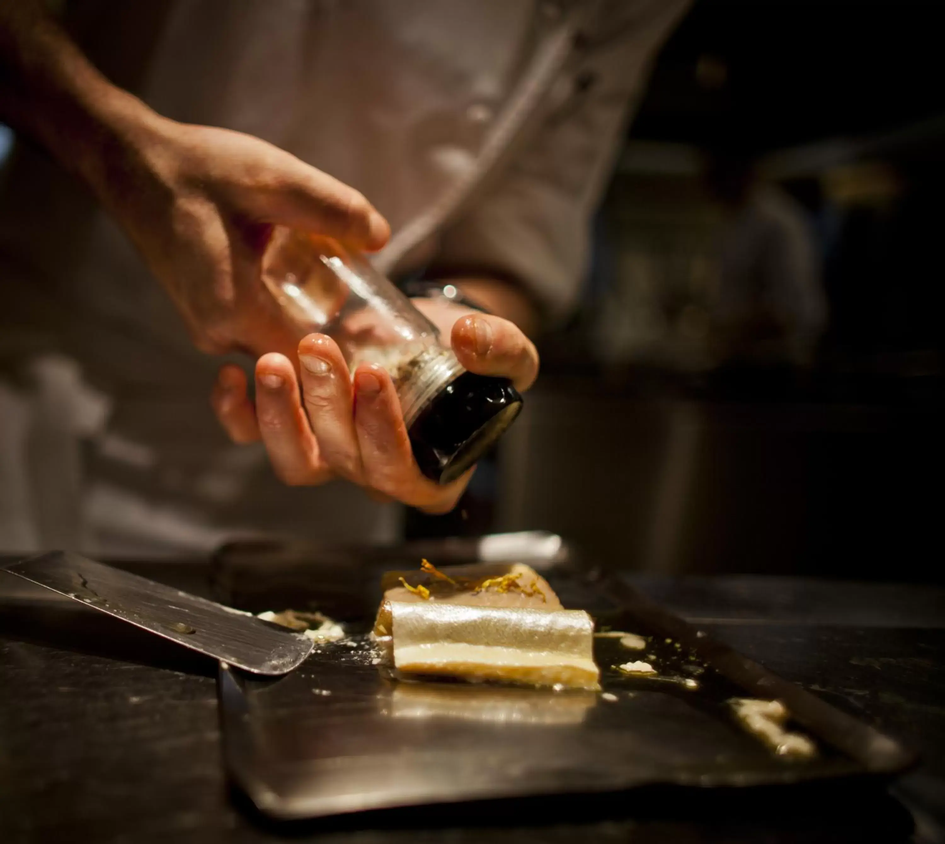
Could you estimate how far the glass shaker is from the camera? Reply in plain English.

The distance between the lens and the glass shaker is 0.448 metres.

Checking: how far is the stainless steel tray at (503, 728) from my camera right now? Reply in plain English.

The estimated depth of the stainless steel tray at (503, 728) from the camera is 0.368 metres.

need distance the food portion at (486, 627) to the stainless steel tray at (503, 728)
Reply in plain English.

The food portion at (486, 627) and the stainless steel tray at (503, 728) sit about 0.056 metres from each other.

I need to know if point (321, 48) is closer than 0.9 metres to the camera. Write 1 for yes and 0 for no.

1

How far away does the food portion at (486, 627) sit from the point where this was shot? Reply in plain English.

The food portion at (486, 627) lies at roughly 0.419 metres from the camera.

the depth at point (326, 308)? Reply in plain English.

In camera coordinates, point (326, 308) has a depth of 0.469 metres.

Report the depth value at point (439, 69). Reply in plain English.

As far as I can tell, point (439, 69) is 0.605 metres from the camera.

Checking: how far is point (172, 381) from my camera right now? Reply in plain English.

Point (172, 381) sits 0.662 metres from the camera.

